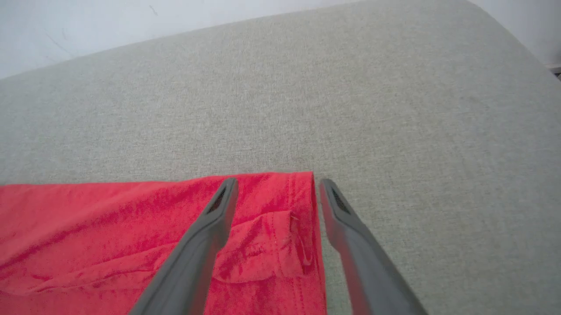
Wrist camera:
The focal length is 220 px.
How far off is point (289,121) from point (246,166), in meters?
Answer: 0.060m
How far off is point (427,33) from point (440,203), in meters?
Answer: 0.221m
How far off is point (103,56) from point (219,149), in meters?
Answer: 0.312m
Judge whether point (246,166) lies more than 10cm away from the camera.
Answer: Yes
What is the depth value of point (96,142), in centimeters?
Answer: 22.6cm
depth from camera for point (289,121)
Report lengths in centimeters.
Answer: 20.8cm
